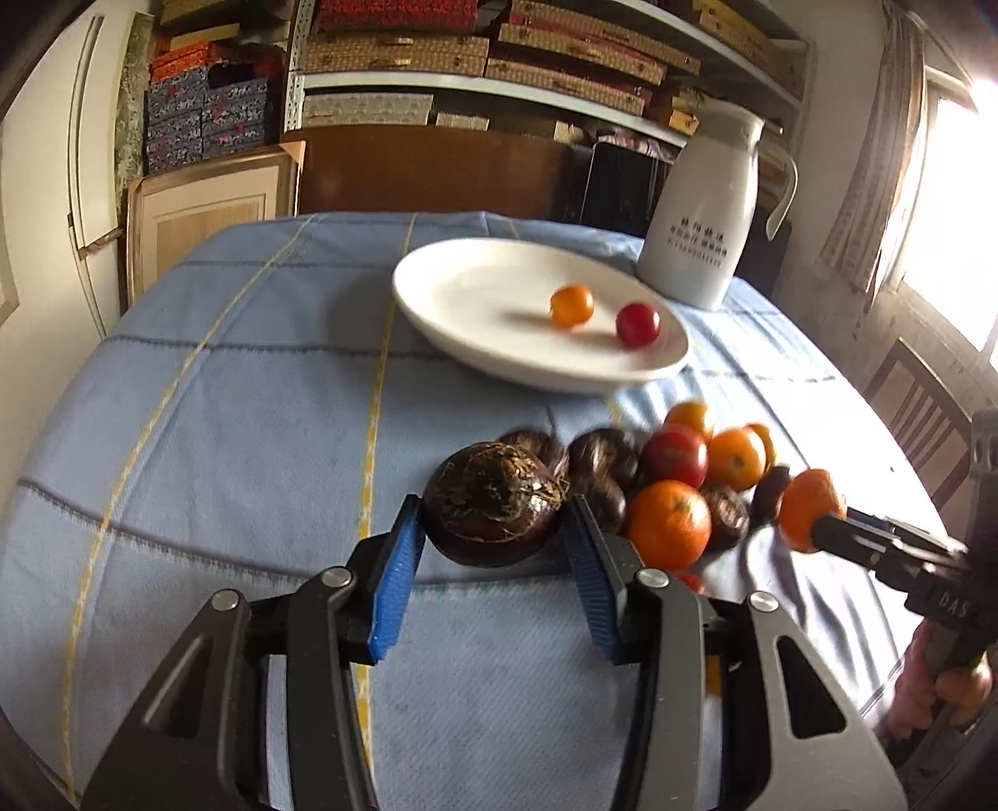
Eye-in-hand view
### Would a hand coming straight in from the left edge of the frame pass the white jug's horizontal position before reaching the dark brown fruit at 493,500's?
No

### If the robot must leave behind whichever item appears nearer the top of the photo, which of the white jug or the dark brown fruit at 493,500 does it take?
The dark brown fruit

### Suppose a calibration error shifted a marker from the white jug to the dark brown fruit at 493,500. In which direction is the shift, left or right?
Left

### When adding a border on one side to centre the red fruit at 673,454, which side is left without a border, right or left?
Left

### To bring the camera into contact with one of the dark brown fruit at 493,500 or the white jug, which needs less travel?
The dark brown fruit

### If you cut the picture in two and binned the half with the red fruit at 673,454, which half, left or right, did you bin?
Right

